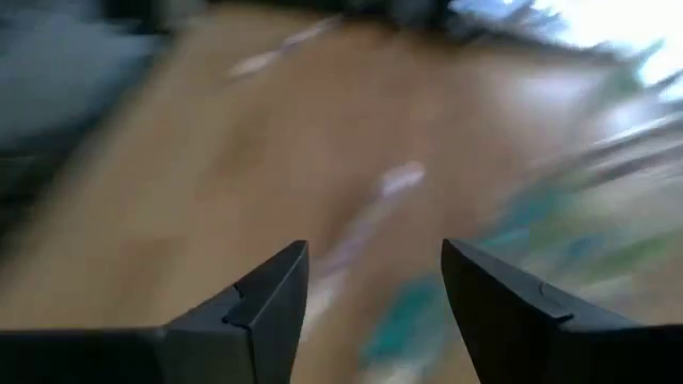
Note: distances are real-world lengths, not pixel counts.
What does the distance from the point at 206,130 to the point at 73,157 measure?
107mm

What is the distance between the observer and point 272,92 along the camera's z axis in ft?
1.26

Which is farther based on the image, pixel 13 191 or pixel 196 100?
pixel 196 100

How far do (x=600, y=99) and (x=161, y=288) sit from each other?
0.59 m

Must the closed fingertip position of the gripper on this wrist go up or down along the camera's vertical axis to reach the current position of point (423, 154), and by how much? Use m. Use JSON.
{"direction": "up", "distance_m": 0.057}

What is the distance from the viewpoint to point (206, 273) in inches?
9.21

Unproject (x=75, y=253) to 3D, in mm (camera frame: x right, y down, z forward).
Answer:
(-182, 41, 228)

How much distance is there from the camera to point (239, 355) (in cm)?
5.4

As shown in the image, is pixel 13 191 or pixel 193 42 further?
pixel 193 42

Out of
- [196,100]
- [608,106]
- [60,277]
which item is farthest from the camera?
[608,106]

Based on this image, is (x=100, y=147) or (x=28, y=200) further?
(x=100, y=147)

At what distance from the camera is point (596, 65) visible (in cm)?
57.5

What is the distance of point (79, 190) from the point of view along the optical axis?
0.857 ft

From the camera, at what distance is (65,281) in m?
0.21

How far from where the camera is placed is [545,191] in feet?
1.14

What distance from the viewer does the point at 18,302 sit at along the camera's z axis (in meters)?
0.20

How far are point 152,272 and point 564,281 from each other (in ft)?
1.01

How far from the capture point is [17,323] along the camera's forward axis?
0.642 feet

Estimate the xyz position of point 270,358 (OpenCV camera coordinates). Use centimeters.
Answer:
(-1.5, 3.3, 6.8)

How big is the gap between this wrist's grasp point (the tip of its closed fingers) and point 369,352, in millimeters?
135

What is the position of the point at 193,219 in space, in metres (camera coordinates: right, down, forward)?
(-0.117, 0.021, 0.260)

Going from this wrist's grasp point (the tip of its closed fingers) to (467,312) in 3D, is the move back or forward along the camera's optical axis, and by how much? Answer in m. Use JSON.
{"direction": "back", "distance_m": 0.021}

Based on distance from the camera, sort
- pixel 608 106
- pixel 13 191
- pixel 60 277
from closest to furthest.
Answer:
pixel 60 277 < pixel 13 191 < pixel 608 106

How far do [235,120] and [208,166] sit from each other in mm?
68

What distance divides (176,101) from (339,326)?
0.28m

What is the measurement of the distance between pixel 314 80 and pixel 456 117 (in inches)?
6.88

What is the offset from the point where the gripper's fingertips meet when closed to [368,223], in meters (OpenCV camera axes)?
(0.006, 0.008, 0.176)
